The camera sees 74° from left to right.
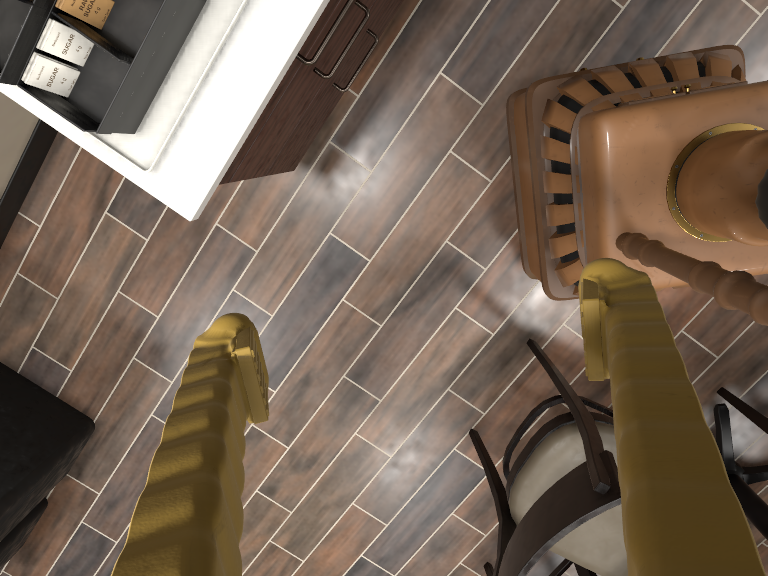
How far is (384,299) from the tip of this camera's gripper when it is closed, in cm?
153.2

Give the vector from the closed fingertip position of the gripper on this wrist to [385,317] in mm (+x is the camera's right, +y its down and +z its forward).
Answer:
(-10, 84, 1548)

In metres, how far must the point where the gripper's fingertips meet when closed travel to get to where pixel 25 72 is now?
0.710

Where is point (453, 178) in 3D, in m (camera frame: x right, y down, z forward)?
(0.223, -0.352, 1.644)

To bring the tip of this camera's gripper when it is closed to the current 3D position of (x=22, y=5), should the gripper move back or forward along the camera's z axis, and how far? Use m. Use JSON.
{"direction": "forward", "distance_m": 0.409}

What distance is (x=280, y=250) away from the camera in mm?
1739

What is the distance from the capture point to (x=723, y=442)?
1780mm

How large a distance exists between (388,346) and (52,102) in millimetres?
1296

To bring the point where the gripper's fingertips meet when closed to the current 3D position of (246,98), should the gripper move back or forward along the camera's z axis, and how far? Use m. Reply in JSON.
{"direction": "forward", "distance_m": 0.551}

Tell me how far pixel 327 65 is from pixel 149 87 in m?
0.466

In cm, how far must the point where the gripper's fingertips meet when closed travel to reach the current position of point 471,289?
153.1

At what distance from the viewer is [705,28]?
1.491m

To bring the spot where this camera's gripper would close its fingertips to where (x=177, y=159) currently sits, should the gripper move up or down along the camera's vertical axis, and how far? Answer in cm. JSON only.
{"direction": "up", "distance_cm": 22.3}

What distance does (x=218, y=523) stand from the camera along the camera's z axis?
4.28 inches

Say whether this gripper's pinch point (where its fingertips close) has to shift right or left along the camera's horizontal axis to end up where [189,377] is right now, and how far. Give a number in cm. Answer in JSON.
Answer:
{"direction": "left", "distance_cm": 8.4}

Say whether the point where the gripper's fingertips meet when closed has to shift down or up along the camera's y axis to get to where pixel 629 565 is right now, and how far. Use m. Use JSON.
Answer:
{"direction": "down", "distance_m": 0.028}

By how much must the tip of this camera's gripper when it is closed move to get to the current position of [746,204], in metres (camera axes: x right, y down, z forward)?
(0.552, -0.149, 0.568)

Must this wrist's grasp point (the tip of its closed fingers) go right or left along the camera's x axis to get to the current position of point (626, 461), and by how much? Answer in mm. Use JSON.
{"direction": "right", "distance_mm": 33}

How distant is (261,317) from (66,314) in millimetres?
715

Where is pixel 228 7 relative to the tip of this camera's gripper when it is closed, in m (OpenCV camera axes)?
(-0.242, -0.429, 0.516)
